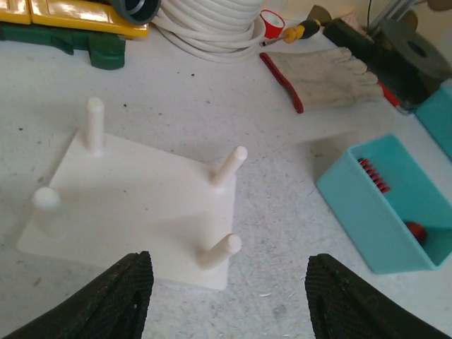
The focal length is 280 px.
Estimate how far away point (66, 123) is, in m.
0.26
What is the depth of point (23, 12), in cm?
26.5
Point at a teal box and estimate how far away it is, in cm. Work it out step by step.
Position in the image: (371, 215)
Edge pixels: (351, 147), (432, 269)
Size in pixels = sqrt((432 - 351)^2 + (269 - 147)^2) = 146 px
True size: about 14.2 cm
Distance = focal length * true size / size in pixels = 280 * 14.2 / 146 = 27.2 cm
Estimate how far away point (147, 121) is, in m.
0.30
